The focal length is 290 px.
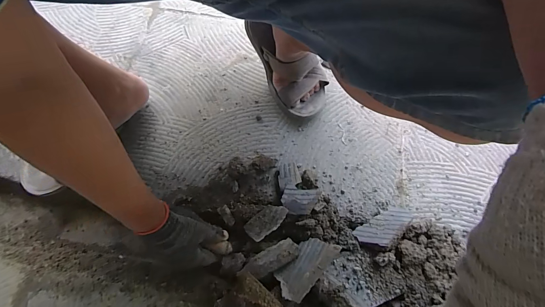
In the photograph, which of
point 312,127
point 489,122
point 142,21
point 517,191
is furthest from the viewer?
point 142,21

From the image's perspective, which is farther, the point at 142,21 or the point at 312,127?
the point at 142,21

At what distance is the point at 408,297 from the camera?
18.63 inches

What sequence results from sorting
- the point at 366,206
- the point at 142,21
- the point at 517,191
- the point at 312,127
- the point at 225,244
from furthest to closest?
the point at 142,21 → the point at 312,127 → the point at 366,206 → the point at 225,244 → the point at 517,191

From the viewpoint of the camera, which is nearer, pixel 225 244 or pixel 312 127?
pixel 225 244

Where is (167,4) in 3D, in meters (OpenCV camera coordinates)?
(-0.256, -0.361, 0.717)

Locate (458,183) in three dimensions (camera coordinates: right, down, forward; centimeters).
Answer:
(35.2, 5.6, 55.7)

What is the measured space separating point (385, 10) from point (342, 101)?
0.41 meters

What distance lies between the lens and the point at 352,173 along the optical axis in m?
0.56

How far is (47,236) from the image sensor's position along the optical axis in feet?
1.84

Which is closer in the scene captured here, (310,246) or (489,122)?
(489,122)

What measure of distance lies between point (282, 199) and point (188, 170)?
190 mm

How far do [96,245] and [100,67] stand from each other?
324 mm

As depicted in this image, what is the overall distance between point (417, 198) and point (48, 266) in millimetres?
659

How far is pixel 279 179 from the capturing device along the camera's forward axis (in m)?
0.55

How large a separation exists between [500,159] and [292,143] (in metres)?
0.40

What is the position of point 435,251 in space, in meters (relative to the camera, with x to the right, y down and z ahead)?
(0.271, 0.163, 0.490)

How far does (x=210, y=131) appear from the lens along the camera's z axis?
59.6 cm

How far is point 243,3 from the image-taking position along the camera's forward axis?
37.7 centimetres

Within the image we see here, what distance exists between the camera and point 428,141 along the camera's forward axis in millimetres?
592

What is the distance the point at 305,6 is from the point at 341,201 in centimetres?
35.3

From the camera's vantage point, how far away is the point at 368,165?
0.57 meters

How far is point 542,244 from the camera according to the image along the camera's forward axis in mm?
89
